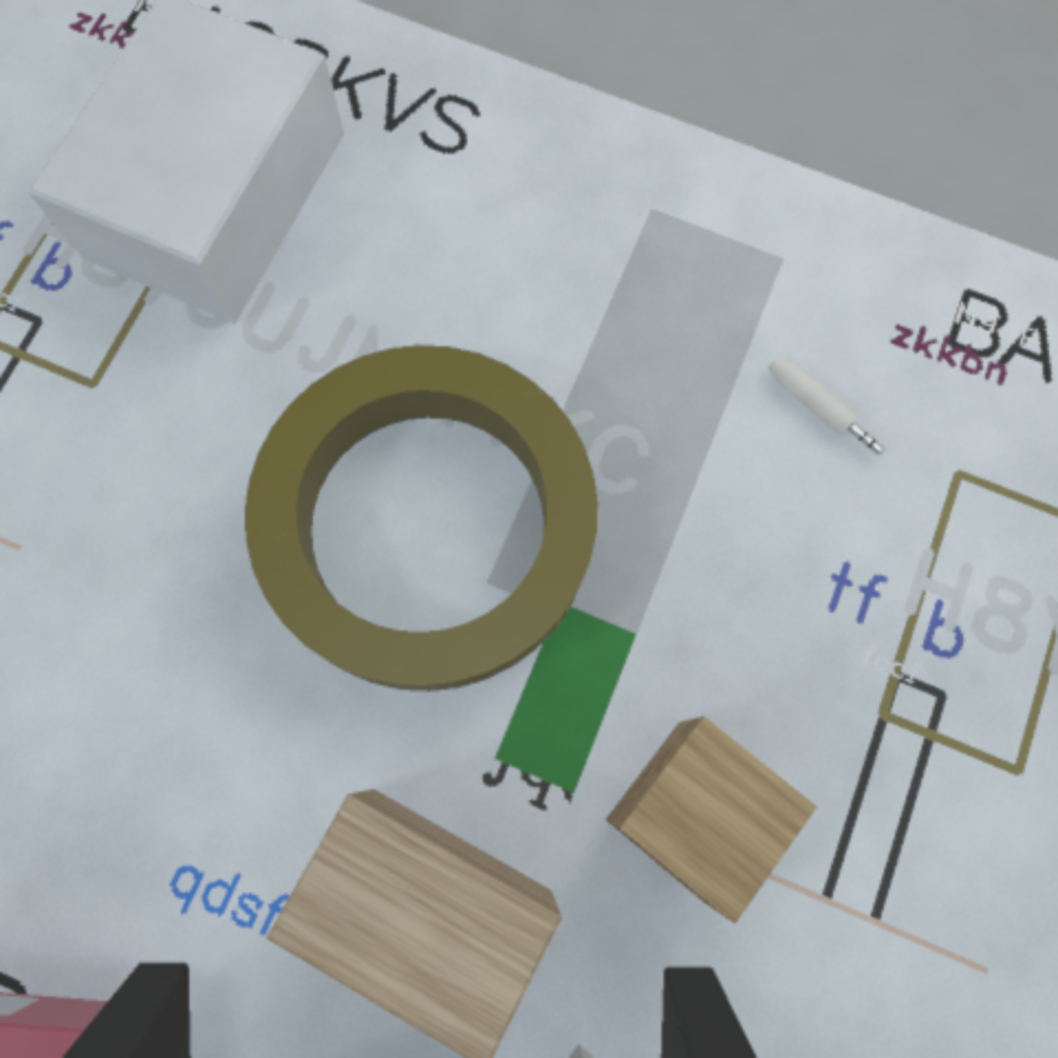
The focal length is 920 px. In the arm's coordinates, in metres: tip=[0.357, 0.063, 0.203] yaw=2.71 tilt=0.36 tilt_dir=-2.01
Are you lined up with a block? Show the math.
Block: pixel (419, 922)
Where the gripper would land: (461, 897)
Offset right in the image ≈ -0.010 m
Offset up in the image ≈ -0.006 m
Image right, in the arm's axes = (cos(yaw), sin(yaw)) = (cos(2.71), sin(2.71)) = (-0.908, 0.418)
Image up, in the arm's axes = (-sin(yaw), cos(yaw)) = (-0.418, -0.908)
Move = offset right × image right + offset up × image up = -0.010 × (-0.908, 0.418) + (-0.006) × (-0.418, -0.908) = (0.012, 0.001) m
Target = tip + move = (0.357, 0.063) + (0.012, 0.001) = (0.369, 0.064) m
Length of the move = √(0.012² + 0.001²) = 0.012 m
Lined up (within 0.02 m)? 0.012 < 0.02, so yes
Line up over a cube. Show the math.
Cube: pixel (713, 816)
Where the gripper would land: (461, 897)
Offset right in the image ≈ 0.065 m
Offset up in the image ≈ 0.019 m
Image right, in the arm's axes = (cos(yaw), sin(yaw)) = (cos(2.71), sin(2.71)) = (-0.908, 0.418)
Image up, in the arm's axes = (-sin(yaw), cos(yaw)) = (-0.418, -0.908)
Move = offset right × image right + offset up × image up = 0.065 × (-0.908, 0.418) + 0.019 × (-0.418, -0.908) = (-0.067, 0.010) m
Target = tip + move = (0.357, 0.063) + (-0.067, 0.010) = (0.290, 0.073) m
Length of the move = √((-0.067)² + 0.010²) = 0.068 m
Lined up already (within 0.02 m)? 0.068 ≥ 0.02, so no
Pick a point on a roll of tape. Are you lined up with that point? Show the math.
Roll of tape: pixel (378, 406)
Where the gripper would land: (461, 897)
Offset right in the image ≈ -0.032 m
Offset up in the image ≈ 0.142 m
Image right, in the arm's axes = (cos(yaw), sin(yaw)) = (cos(2.71), sin(2.71)) = (-0.908, 0.418)
Image up, in the arm's axes = (-sin(yaw), cos(yaw)) = (-0.418, -0.908)
Move = offset right × image right + offset up × image up = -0.032 × (-0.908, 0.418) + 0.142 × (-0.418, -0.908) = (-0.030, -0.142) m
Target = tip + move = (0.357, 0.063) + (-0.030, -0.142) = (0.327, -0.079) m
Length of the move = √((-0.030)² + (-0.142)²) = 0.145 m
Lined up (within 0.02 m)? 0.145 ≥ 0.02, so no
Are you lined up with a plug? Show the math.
Plug: pixel (821, 400)
Where the gripper would land: (461, 897)
Offset right in the image ≈ 0.113 m
Offset up in the image ≈ 0.151 m
Image right, in the arm's axes = (cos(yaw), sin(yaw)) = (cos(2.71), sin(2.71)) = (-0.908, 0.418)
Image up, in the arm's axes = (-sin(yaw), cos(yaw)) = (-0.418, -0.908)
Move = offset right × image right + offset up × image up = 0.113 × (-0.908, 0.418) + 0.151 × (-0.418, -0.908) = (-0.166, -0.090) m
Target = tip + move = (0.357, 0.063) + (-0.166, -0.090) = (0.191, -0.027) m
Length of the move = √((-0.166)² + (-0.090)²) = 0.189 m
Lined up (within 0.02 m)? 0.189 ≥ 0.02, so no
